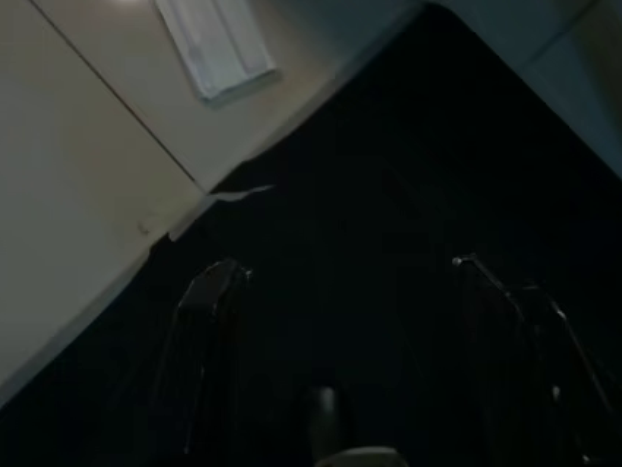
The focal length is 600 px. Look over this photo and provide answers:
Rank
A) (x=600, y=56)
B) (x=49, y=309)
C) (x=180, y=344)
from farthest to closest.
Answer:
(x=600, y=56) > (x=49, y=309) > (x=180, y=344)

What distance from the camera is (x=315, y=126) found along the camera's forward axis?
0.70m

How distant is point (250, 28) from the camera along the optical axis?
700 mm

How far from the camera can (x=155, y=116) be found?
0.67 m

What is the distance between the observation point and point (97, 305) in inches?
25.51

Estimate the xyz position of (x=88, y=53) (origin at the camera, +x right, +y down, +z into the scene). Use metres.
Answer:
(-0.256, -0.207, 0.668)

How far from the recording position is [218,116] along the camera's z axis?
2.248 feet

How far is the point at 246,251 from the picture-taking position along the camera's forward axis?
0.68m

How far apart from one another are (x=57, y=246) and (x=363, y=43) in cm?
42.7

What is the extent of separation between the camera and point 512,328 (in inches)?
3.39

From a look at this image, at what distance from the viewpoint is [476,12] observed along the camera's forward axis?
0.76 m

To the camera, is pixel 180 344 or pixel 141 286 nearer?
pixel 180 344

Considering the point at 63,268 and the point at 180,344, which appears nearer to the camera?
the point at 180,344

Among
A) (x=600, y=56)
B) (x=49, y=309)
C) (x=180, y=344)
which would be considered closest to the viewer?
(x=180, y=344)

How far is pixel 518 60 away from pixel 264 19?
1.076 ft

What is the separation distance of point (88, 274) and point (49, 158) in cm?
13.6

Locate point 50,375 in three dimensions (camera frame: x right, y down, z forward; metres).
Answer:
(-0.279, 0.152, 0.641)

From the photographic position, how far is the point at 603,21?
791 millimetres

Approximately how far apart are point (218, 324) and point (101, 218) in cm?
60.4

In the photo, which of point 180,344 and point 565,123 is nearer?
point 180,344

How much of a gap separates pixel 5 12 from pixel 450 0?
0.54m

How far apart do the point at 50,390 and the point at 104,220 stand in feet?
0.62

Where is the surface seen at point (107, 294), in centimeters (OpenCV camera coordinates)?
(-22.1, 6.7, 65.0)
